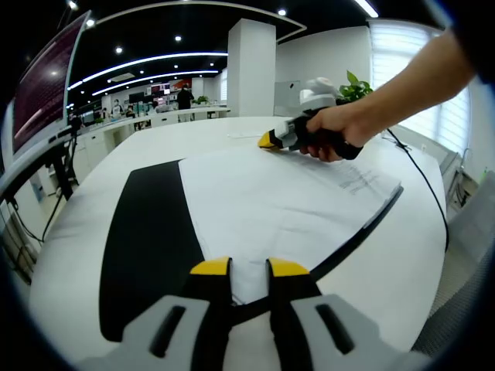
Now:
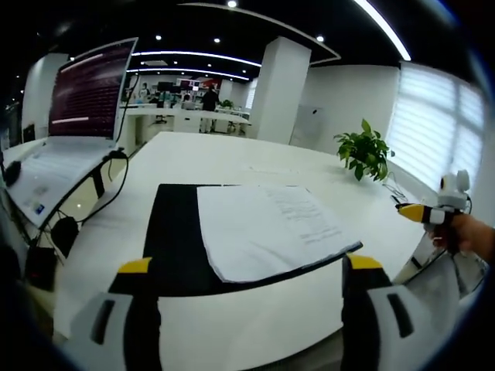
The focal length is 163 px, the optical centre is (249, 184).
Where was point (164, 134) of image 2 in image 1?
[139, 132]
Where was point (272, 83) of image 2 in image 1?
[243, 66]
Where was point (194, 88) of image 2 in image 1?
[166, 91]
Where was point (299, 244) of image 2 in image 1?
[344, 196]
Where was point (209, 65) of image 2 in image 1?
[175, 66]
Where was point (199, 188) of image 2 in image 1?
[181, 162]
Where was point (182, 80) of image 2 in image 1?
[152, 87]
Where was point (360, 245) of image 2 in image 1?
[401, 188]
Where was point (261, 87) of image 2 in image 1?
[232, 73]
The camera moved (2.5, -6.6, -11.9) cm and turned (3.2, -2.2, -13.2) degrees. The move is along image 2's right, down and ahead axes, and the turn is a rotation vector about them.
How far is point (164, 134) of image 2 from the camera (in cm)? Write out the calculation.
Same point in image 1: (139, 132)
Lens distortion: too large to triangulate
Depth by eye ≈ 90.6 cm
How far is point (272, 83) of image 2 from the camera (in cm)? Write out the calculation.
Same point in image 1: (243, 66)
Lens distortion: too large to triangulate
Depth by eye ≈ 245.0 cm
